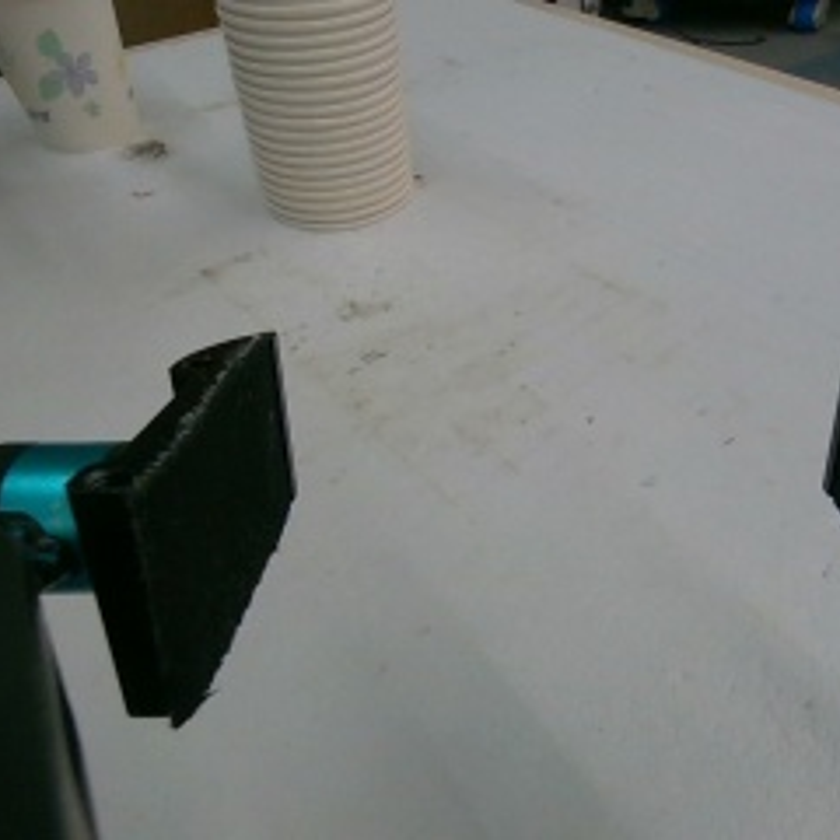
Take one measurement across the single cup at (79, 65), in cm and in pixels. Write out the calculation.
Physical size ~ 5.7 cm
Edges: (12, 84), (124, 54)
Size in pixels = sqrt((124 - 12)**2 + (84 - 54)**2) = 116 px
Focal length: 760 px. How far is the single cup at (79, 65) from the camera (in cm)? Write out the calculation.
Depth = focal length * physical size / size in pixels = 760 * 5.7 / 116 = 37.3 cm
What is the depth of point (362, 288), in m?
0.31
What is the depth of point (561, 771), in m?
0.17
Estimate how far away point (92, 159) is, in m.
0.41
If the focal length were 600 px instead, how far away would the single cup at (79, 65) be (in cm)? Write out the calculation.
Depth = focal length * physical size / size in pixels = 600 * 5.7 / 116 = 29.5 cm
